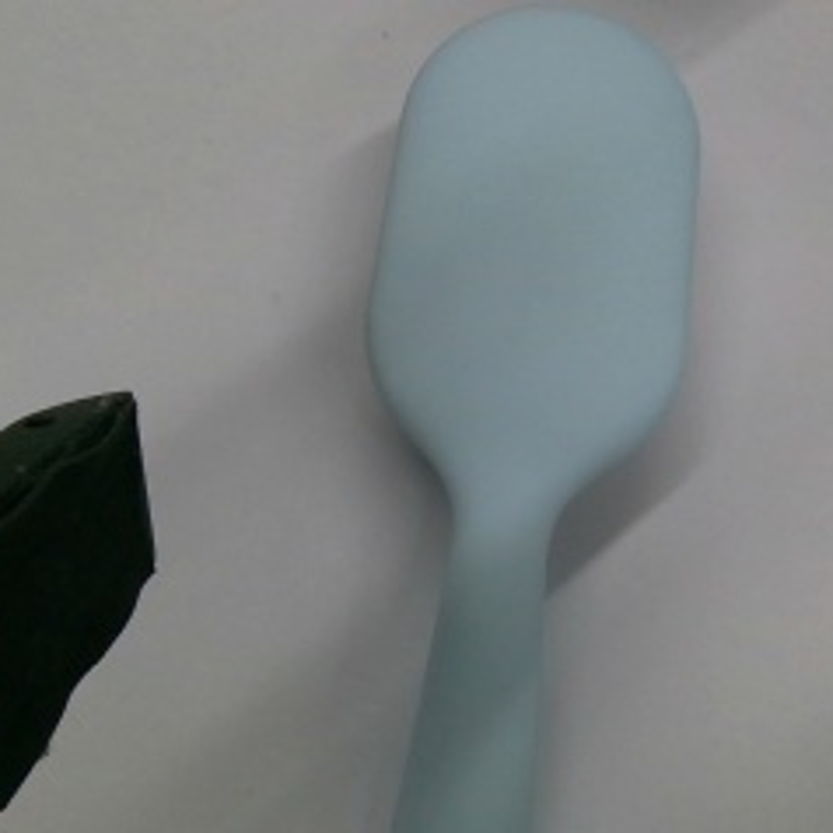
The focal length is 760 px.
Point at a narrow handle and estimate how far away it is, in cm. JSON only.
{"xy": [467, 796], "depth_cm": 14.3}
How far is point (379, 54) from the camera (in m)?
0.234
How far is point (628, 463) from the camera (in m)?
0.195
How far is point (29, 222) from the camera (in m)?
0.207
